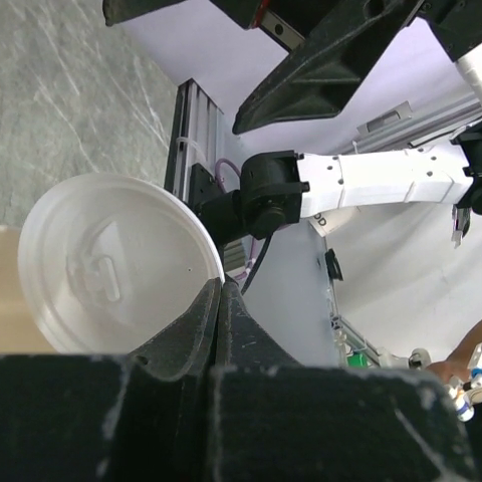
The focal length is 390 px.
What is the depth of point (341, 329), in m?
0.874
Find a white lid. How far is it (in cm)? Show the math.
Position in the image: (117, 256)
Endpoints: (33, 314), (181, 203)
Size in the image = √((181 - 33)² + (314 - 203)²) = 185 px
Physical size ≈ 7.6 cm
Distance from the camera = focal length × physical size / size in the image = 390 × 7.6 / 185 = 16.0 cm
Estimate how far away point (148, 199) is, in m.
0.163
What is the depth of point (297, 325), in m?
0.705
